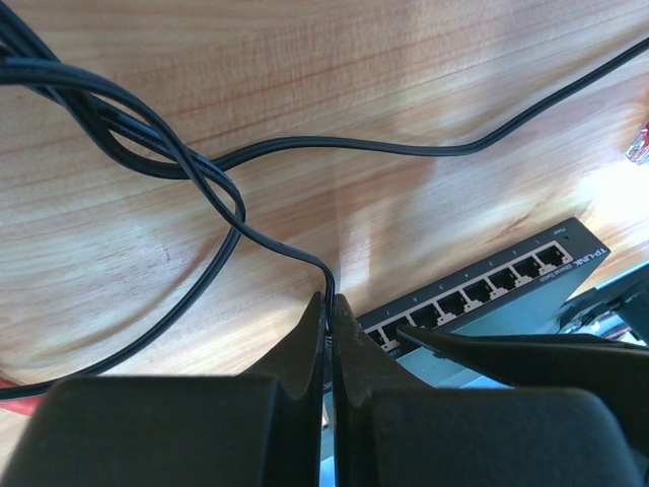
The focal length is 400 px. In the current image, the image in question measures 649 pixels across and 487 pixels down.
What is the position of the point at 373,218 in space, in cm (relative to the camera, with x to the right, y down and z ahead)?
(1.3, -0.9, 12.6)

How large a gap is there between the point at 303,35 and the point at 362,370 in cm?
6.5

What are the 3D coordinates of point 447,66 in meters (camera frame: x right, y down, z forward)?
(0.027, -0.042, 0.091)

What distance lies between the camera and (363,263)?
14.6 centimetres

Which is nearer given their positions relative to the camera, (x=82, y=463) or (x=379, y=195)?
(x=82, y=463)

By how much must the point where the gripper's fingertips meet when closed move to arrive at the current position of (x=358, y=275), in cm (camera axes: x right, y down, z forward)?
(1.1, -0.9, 0.2)

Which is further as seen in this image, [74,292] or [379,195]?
[379,195]

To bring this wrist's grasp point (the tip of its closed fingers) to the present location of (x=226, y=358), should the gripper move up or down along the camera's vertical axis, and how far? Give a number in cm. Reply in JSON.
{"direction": "down", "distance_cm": 2.4}

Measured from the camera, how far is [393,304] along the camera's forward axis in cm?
18.1

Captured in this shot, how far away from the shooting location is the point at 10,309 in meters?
0.089

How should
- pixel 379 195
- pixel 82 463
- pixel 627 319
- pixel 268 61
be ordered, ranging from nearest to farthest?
pixel 82 463
pixel 268 61
pixel 379 195
pixel 627 319

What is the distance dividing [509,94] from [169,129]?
90mm

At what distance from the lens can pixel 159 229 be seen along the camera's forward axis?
3.58 inches

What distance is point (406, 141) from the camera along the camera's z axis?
105mm

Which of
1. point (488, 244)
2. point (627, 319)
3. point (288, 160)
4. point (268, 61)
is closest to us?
point (268, 61)

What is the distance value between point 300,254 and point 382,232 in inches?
1.25

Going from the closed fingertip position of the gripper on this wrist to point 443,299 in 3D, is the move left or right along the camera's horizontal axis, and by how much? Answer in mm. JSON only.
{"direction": "right", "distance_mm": 52}

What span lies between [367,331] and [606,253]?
0.121m

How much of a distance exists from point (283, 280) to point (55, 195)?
71 millimetres

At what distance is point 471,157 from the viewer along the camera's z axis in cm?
12.4

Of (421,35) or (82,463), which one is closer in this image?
(82,463)

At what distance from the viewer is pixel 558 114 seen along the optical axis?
0.127m

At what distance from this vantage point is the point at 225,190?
0.284 feet

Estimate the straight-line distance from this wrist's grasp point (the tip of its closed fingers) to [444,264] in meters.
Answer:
0.061

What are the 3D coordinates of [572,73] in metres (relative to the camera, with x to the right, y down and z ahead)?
(0.070, -0.050, 0.113)

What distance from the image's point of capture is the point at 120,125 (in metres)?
0.065

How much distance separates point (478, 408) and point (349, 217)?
9.1 cm
